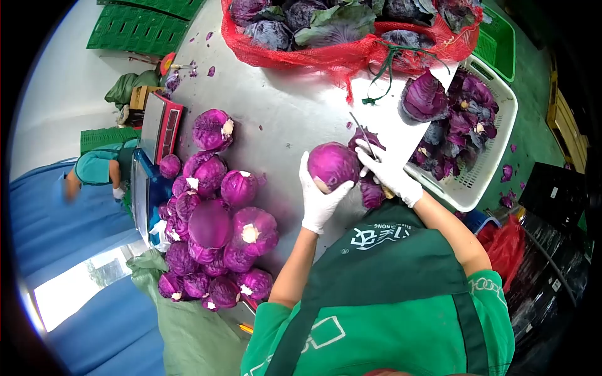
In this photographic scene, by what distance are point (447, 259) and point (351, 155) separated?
0.27 m

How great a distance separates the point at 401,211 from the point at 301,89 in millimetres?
384

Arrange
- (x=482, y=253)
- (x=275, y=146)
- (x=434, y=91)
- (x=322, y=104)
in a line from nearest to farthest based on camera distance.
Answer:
(x=482, y=253), (x=434, y=91), (x=322, y=104), (x=275, y=146)

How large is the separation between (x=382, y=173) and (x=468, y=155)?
60.6 centimetres

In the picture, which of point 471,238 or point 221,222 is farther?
point 221,222

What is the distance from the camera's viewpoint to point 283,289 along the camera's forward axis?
1.156 ft

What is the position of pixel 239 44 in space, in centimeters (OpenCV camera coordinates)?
(-14.1, -30.9, 30.6)

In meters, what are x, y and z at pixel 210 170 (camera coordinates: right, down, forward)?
(-0.269, -0.055, 0.495)

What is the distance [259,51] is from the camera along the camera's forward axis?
12.63 inches

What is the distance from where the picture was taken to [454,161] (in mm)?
700

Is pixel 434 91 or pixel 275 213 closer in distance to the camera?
pixel 434 91

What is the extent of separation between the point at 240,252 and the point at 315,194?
31.2 centimetres

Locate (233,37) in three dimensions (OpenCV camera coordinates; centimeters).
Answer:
(-15.7, -33.0, 29.7)

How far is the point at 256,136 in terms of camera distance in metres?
0.53

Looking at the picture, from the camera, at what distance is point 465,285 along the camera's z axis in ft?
0.52

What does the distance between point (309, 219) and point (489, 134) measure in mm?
834

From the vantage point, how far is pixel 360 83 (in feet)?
1.34

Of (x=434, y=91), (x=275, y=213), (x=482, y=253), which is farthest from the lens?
(x=275, y=213)

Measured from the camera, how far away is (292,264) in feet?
1.20

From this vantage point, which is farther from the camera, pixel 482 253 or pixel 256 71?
pixel 256 71

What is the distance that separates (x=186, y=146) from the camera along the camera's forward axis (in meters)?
0.65

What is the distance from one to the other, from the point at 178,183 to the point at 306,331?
646mm

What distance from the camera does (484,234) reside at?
2.198 feet
